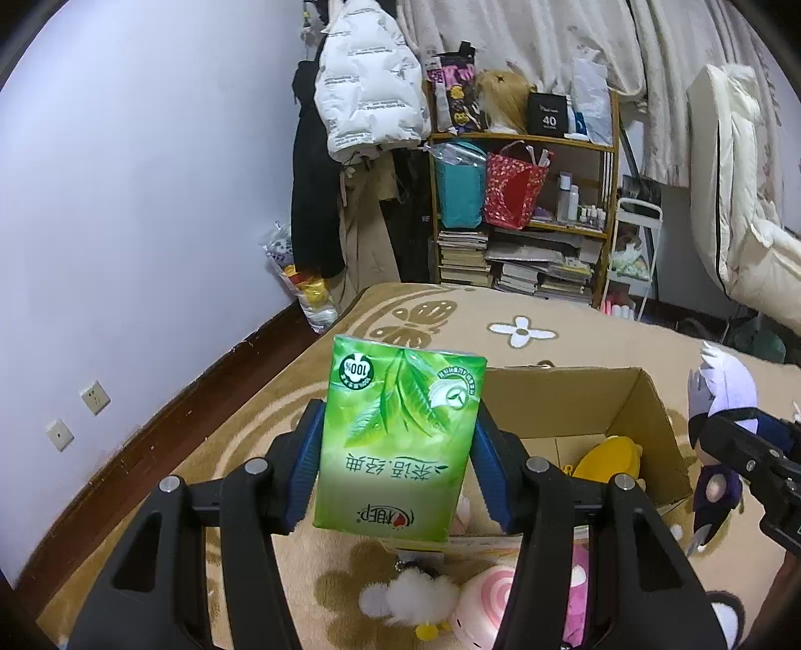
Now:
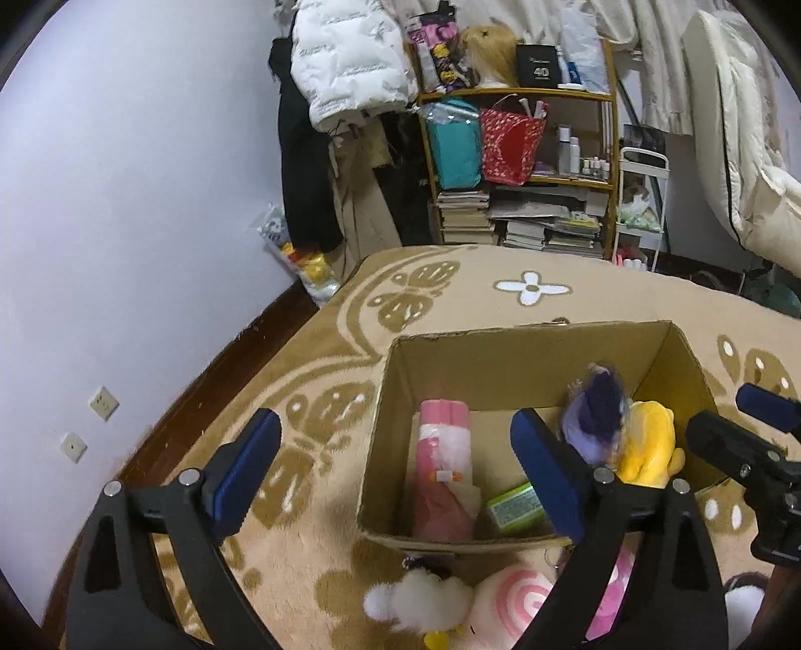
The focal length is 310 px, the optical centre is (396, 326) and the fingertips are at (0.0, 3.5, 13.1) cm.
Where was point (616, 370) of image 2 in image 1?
[591, 409]
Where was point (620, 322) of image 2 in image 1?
[596, 368]
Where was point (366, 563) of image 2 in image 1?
[363, 565]
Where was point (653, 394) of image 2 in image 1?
[624, 431]
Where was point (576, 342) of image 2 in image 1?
[558, 383]
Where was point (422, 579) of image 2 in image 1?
[415, 577]
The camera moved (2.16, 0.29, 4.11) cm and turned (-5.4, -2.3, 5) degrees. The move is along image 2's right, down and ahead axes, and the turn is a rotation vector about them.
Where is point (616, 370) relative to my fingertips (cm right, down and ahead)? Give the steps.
Same point in image 1: (591, 409)
Lens distortion: too large to triangulate
Depth ~ 22.8 cm
Right of the camera ~ 20.1 cm
Down from the camera ~ 4.0 cm
Offset = (right, down, depth) - fingertips = (20.1, 4.0, 22.8) - (0.0, 3.5, 13.1) = (20.1, 0.5, 9.7) cm
Is that point where the fingertips would close? no
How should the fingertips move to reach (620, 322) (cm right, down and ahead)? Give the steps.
Same point in image 1: (596, 368)
Lens distortion: too large to triangulate
Depth ~ 19.6 cm
Right of the camera ~ 17.6 cm
Down from the camera ~ -0.3 cm
Offset = (right, down, depth) - fingertips = (17.6, -0.3, 19.6) - (0.0, 3.5, 13.1) = (17.6, -3.8, 6.5) cm
Is that point where the fingertips would close? no
